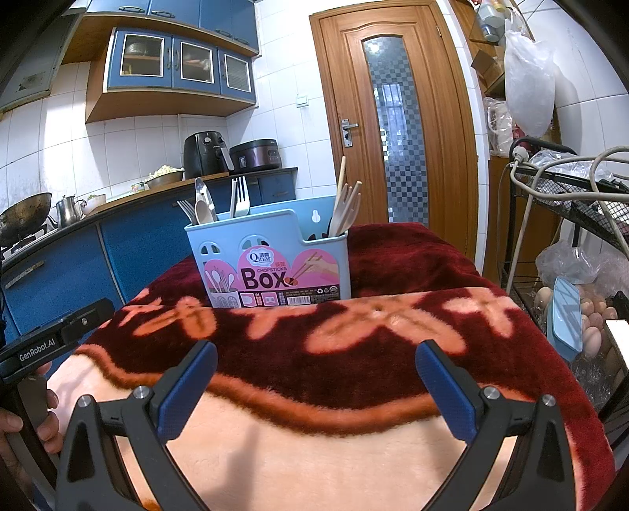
Does the fork at x=345, y=208 lie beyond 0.4 m of the camera? Format: JSON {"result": false}
Does point x=442, y=249 lie beyond 0.1 m of the camera? Format: JSON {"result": true}
Does point x=329, y=82 lie beyond 0.79 m of the camera? Format: JSON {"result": true}
Does point x=179, y=323 lie beyond 0.17 m of the camera? Format: JSON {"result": true}
Does point x=503, y=159 lie beyond 0.3 m of the camera? Format: JSON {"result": true}
